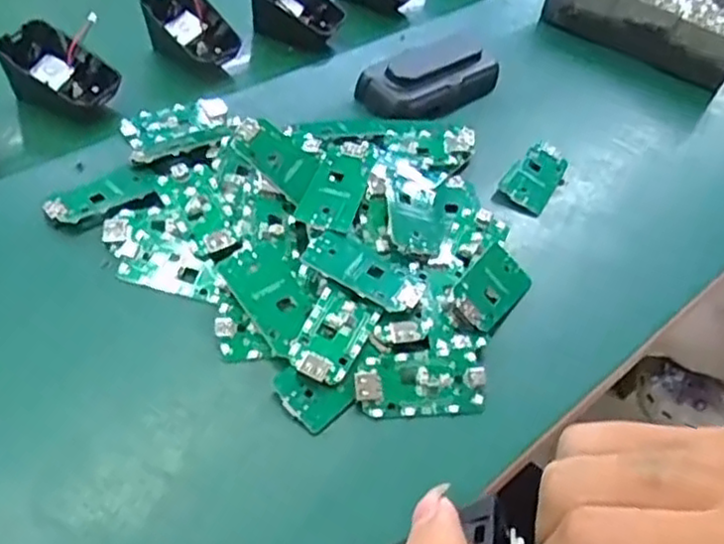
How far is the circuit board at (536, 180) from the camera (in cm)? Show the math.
Opposite edges: (551, 147), (511, 203)
True size ≈ 4.4 cm
Apparent size = √((551 - 511)² + (203 - 147)²) = 69 px
Focal length ≈ 710 px
Depth = focal length × true size / apparent size = 710 × 4.4 / 69 = 45.3 cm
